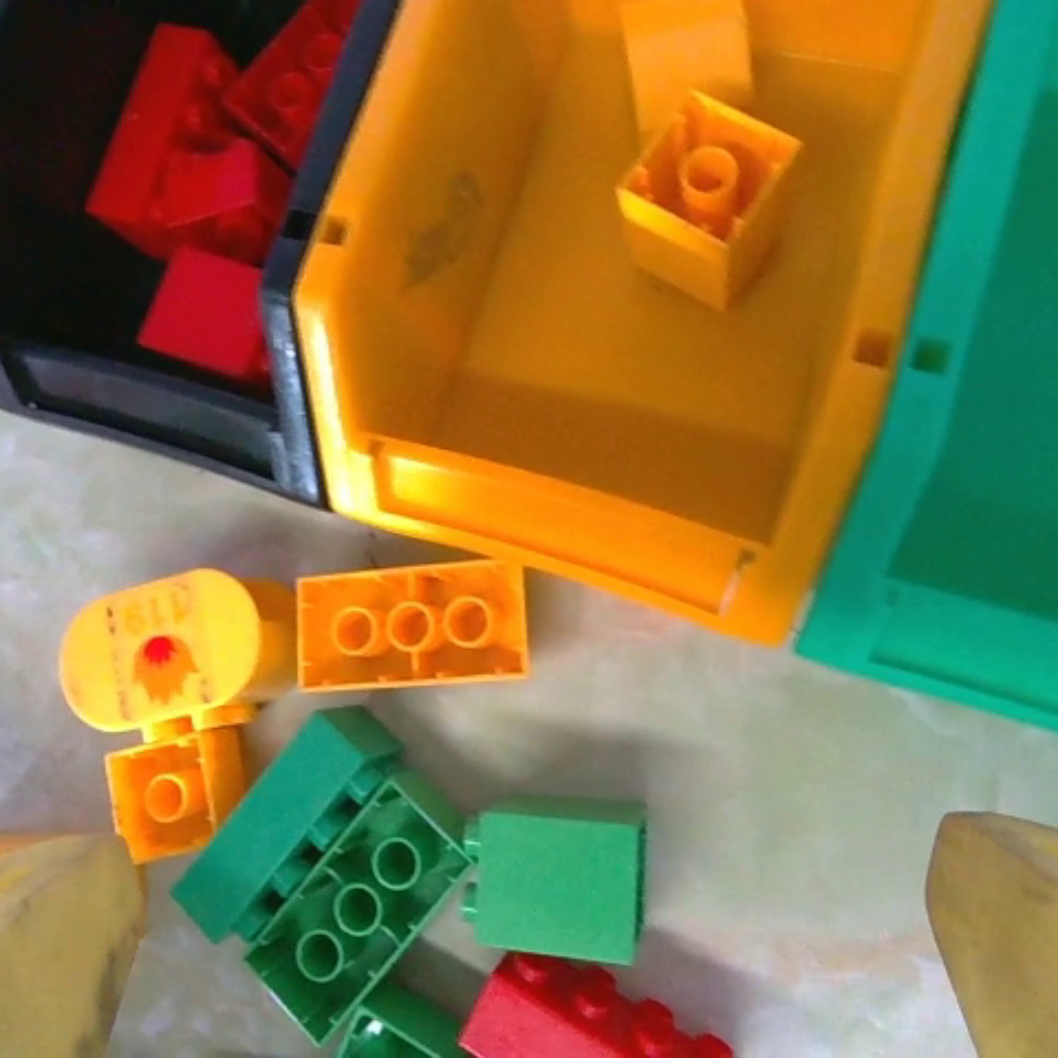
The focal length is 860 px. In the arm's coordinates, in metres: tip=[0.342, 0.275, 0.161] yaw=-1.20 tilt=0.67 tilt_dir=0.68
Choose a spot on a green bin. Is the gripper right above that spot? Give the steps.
Green bin: pixel (1039, 552)
Where the gripper would land: (659, 766)
Gap right in the image ≈ 0.099 m
Gap up in the image ≈ 0.051 m
Image right, in the arm's axes = (cos(yaw), sin(yaw)) = (cos(-1.20), sin(-1.20)) = (0.362, -0.932)
Image up, in the arm's axes = (-sin(yaw), cos(yaw)) = (0.932, 0.362)
Move = gap right * image right + gap up * image up = 0.099 * (0.362, -0.932) + 0.051 * (0.932, 0.362) = (0.083, -0.074) m
Target = tip + move = (0.342, 0.275) + (0.083, -0.074) = (0.425, 0.201) m
Length of the move = sqrt(0.083^2 + (-0.074)^2) = 0.111 m
Lined up (within 0.02 m)? 0.111 >= 0.02, so no
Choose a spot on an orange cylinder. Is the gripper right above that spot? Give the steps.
Orange cylinder: pixel (157, 646)
Where the gripper would land: (659, 766)
Gap right in the image ≈ -0.131 m
Gap up in the image ≈ 0.035 m
Image right, in the arm's axes = (cos(yaw), sin(yaw)) = (cos(-1.20), sin(-1.20)) = (0.362, -0.932)
Image up, in the arm's axes = (-sin(yaw), cos(yaw)) = (0.932, 0.362)
Move = gap right * image right + gap up * image up = -0.131 * (0.362, -0.932) + 0.035 * (0.932, 0.362) = (-0.015, 0.135) m
Target = tip + move = (0.342, 0.275) + (-0.015, 0.135) = (0.327, 0.410) m
Length of the move = sqrt((-0.015)^2 + 0.135^2) = 0.136 m
Lined up (within 0.02 m)? 0.136 >= 0.02, so no
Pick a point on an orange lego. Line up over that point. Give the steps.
Orange lego: pixel (708, 195)
Where the gripper would land: (659, 766)
Gap right in the image ≈ 0.025 m
Gap up in the image ≈ 0.135 m
Image right, in the arm's axes = (cos(yaw), sin(yaw)) = (cos(-1.20), sin(-1.20)) = (0.362, -0.932)
Image up, in the arm's axes = (-sin(yaw), cos(yaw)) = (0.932, 0.362)
Move = gap right * image right + gap up * image up = 0.025 * (0.362, -0.932) + 0.135 * (0.932, 0.362) = (0.135, 0.026) m
Target = tip + move = (0.342, 0.275) + (0.135, 0.026) = (0.477, 0.301) m
Length of the move = sqrt(0.135^2 + 0.026^2) = 0.137 m
Lined up to begin with (within 0.02 m)? 0.137 >= 0.02, so no
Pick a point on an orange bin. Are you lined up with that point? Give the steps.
Orange bin: pixel (554, 419)
Where the gripper would land: (659, 766)
Gap right in the image ≈ -0.023 m
Gap up in the image ≈ 0.097 m
Image right, in the arm's axes = (cos(yaw), sin(yaw)) = (cos(-1.20), sin(-1.20)) = (0.362, -0.932)
Image up, in the arm's axes = (-sin(yaw), cos(yaw)) = (0.932, 0.362)
Move = gap right * image right + gap up * image up = -0.023 * (0.362, -0.932) + 0.097 * (0.932, 0.362) = (0.082, 0.057) m
Target = tip + move = (0.342, 0.275) + (0.082, 0.057) = (0.424, 0.332) m
Length of the move = sqrt(0.082^2 + 0.057^2) = 0.100 m
Lined up (within 0.02 m)? 0.100 >= 0.02, so no
